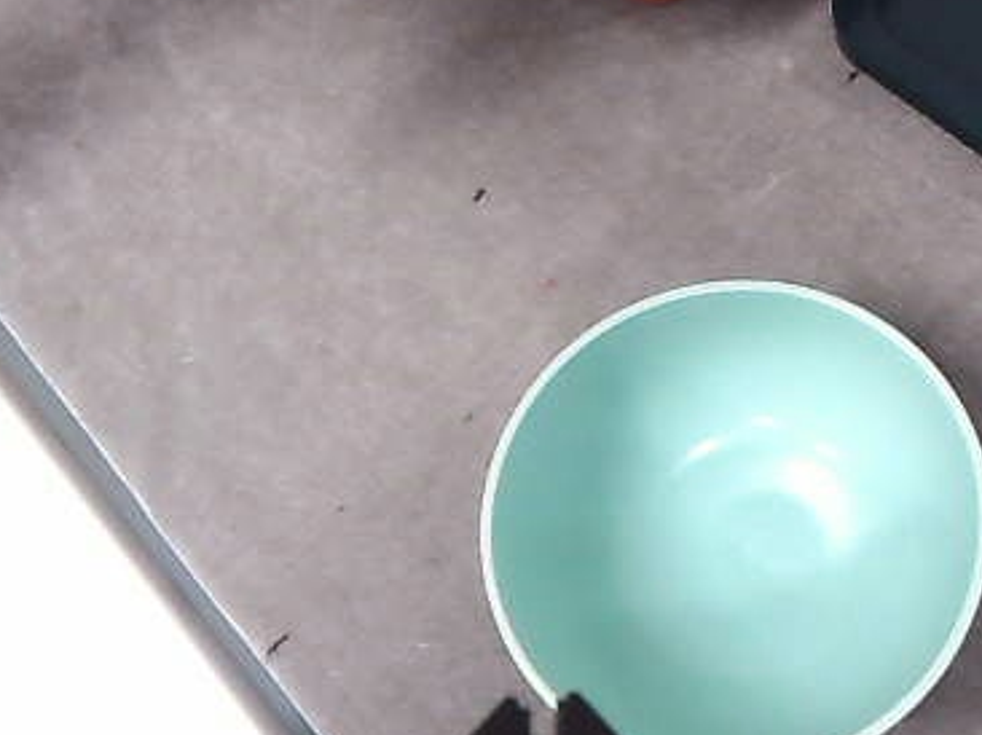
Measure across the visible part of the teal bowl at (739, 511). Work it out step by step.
Actual span ≈ 11.2 cm
Opposite edges: (526, 392), (948, 658)
Span in pixels = √((948 − 526)² + (658 − 392)²) = 499 px
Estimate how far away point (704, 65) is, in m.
0.383
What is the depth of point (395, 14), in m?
0.430
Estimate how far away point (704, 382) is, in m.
0.319
